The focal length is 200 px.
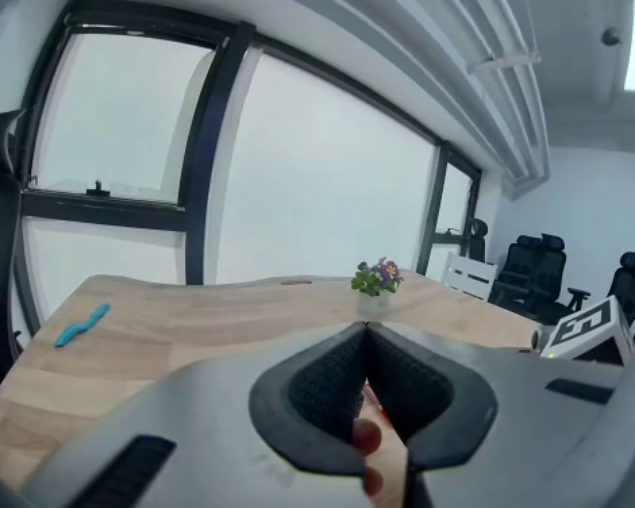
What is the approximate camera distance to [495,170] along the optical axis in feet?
5.33

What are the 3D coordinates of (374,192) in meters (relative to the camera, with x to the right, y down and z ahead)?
(0.375, -0.408, 1.268)

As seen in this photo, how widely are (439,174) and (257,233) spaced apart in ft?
4.94

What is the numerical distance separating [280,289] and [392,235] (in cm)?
106.6

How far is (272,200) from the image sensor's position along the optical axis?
1.00 meters

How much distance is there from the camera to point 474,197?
6.027 ft

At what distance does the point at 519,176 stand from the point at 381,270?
3.24 metres

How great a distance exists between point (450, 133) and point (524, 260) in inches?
74.58

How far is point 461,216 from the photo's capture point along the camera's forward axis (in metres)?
1.88

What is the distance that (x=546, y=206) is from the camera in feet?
5.50

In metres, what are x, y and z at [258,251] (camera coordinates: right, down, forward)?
(-0.302, -0.007, 1.059)

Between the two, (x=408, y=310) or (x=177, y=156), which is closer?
(x=408, y=310)

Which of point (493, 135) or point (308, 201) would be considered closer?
point (308, 201)

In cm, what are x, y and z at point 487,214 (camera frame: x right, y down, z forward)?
(190.8, -41.2, 177.7)

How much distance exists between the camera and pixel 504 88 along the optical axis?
651mm

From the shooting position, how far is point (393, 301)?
694 millimetres

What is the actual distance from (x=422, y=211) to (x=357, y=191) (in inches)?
29.04

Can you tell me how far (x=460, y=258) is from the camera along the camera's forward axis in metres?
1.20

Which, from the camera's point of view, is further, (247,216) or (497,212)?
(497,212)

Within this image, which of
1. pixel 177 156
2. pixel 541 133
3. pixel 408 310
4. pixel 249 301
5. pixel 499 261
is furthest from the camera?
pixel 499 261

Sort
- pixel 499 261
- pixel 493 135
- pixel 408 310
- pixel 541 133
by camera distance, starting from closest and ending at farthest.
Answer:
1. pixel 408 310
2. pixel 541 133
3. pixel 493 135
4. pixel 499 261

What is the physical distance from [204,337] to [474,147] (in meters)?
2.09

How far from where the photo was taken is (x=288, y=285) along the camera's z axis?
2.417 ft
